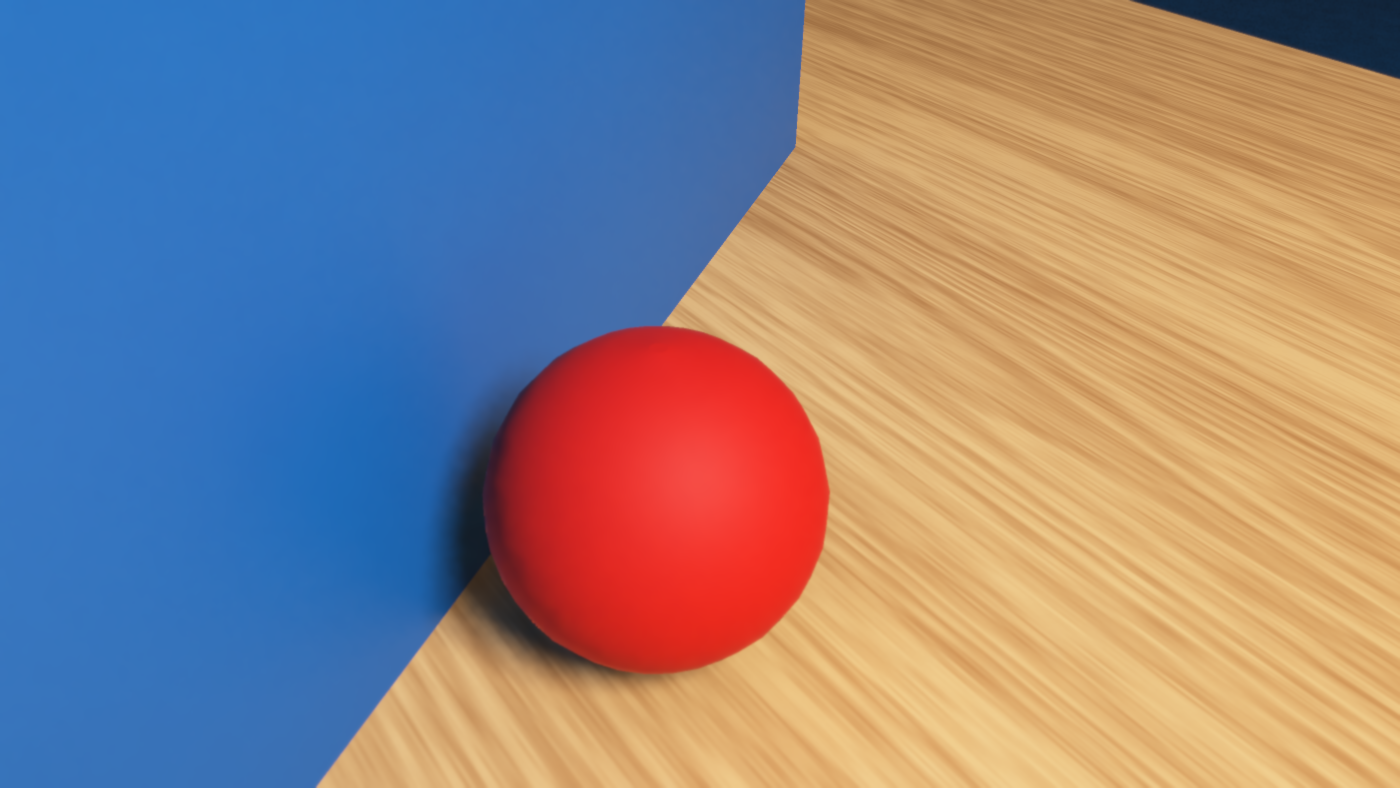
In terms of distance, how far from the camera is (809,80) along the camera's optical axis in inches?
16.92

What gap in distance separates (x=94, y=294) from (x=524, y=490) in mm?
65

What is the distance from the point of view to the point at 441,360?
181 millimetres

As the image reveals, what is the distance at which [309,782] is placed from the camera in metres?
0.167

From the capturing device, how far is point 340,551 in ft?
0.538

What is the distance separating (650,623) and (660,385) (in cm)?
3.0

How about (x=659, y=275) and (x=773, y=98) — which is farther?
(x=773, y=98)

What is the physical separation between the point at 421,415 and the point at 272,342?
0.129 feet

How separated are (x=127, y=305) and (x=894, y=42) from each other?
1.288ft

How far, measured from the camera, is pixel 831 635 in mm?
197

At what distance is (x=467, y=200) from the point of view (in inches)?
7.09

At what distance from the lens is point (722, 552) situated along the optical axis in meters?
0.162

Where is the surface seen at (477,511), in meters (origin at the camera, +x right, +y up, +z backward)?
(-0.035, -0.019, -0.203)

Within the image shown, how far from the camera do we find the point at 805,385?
0.854 ft

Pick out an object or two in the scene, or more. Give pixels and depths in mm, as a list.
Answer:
- ball (656, 499): 160 mm

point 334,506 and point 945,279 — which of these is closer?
point 334,506

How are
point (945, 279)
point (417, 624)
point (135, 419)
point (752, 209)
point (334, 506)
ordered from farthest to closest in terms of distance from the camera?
point (752, 209) → point (945, 279) → point (417, 624) → point (334, 506) → point (135, 419)

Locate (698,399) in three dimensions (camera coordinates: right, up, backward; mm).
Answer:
(0, -1, -165)
